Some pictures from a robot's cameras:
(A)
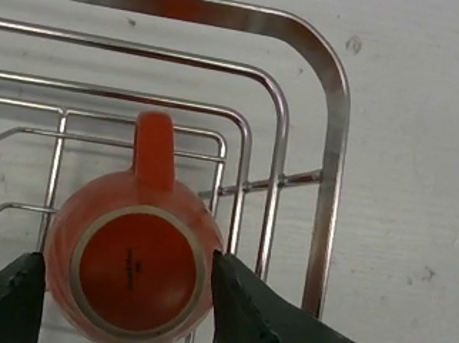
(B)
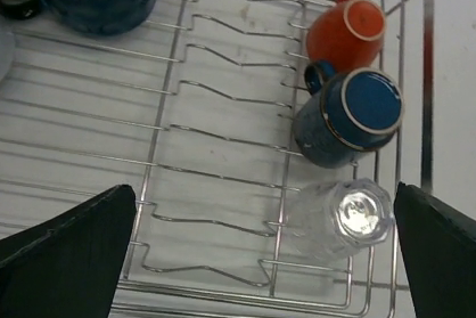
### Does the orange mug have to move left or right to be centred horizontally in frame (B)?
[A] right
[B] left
B

